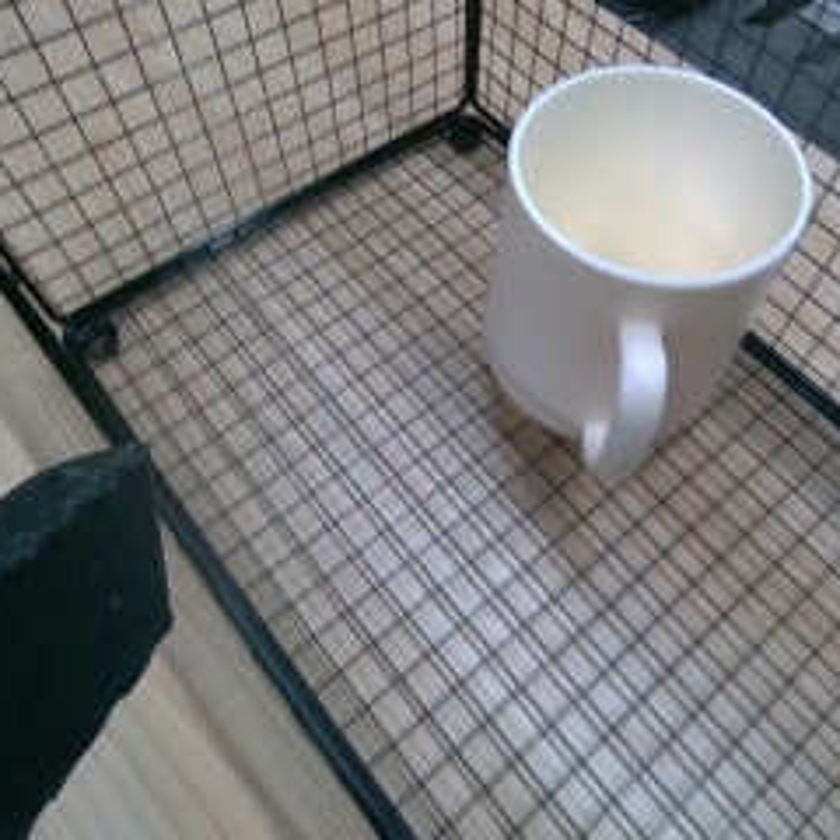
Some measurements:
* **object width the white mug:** 7.4 cm
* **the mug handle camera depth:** 19.5 cm
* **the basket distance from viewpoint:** 23.1 cm
